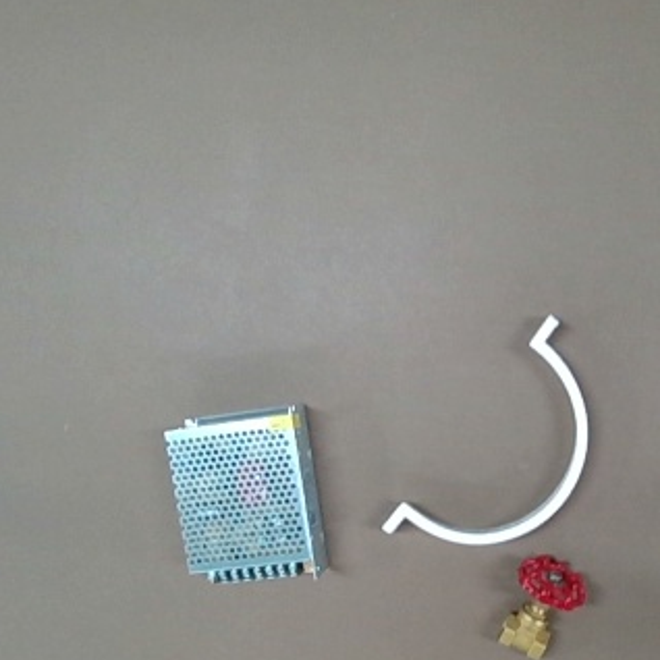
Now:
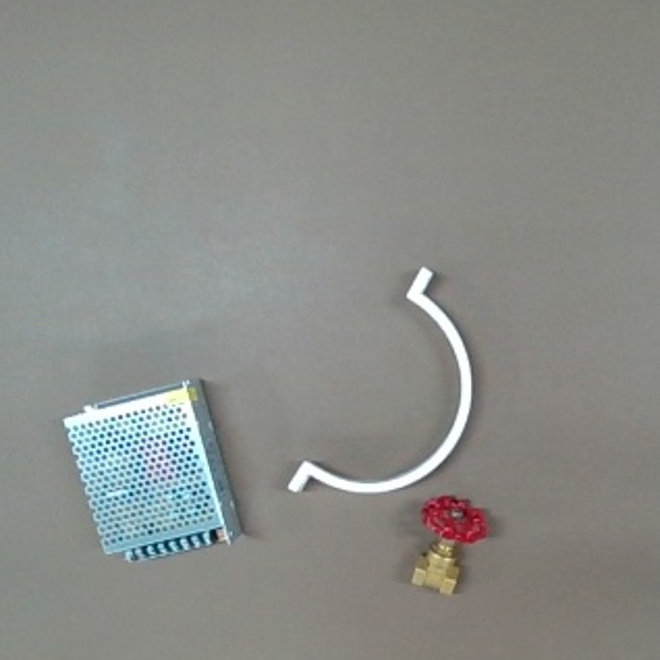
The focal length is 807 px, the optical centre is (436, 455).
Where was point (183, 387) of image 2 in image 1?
[288, 412]
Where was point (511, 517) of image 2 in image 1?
[612, 587]
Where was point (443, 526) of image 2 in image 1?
[540, 588]
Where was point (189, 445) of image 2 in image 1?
[287, 473]
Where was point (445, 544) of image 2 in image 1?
[539, 607]
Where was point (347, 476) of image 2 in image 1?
[444, 522]
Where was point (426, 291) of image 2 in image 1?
[549, 340]
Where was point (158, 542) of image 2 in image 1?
[243, 568]
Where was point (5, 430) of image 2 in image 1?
[104, 435]
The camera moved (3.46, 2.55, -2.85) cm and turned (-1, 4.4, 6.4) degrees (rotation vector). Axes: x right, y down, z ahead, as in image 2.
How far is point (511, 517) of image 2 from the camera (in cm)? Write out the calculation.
In image 1: (612, 587)
Lens distortion: small
Without the rotation = (612, 587) rotated by (1, -4.4, -6.4) degrees = (560, 554)
Shift in x = 560 - 511 = 49 px
Pixels from centre = 560 - 436 = 124 px
Depth = (focal length * move right - pixels from centre * move ahead) / shift = (807 * 3.46 - 124 * (-2.85)) / 49 = (2792.22 - (-353.4)) / 49 = 3145.62 / 49 = 64.2 cm
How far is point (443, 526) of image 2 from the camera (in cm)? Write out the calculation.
In image 1: (540, 588)
Lens distortion: small
Without the rotation = (540, 588) rotated by (1, -4.4, -6.4) degrees = (491, 564)
Shift in x = 491 - 443 = 48 px
Pixels from centre = 491 - 436 = 55 px
Depth = (focal length * move right - pixels from centre * move ahead) / shift = (807 * 3.46 - 55 * (-2.85)) / 48 = (2792.22 - (-156.75)) / 48 = 2948.97 / 48 = 61.4 cm
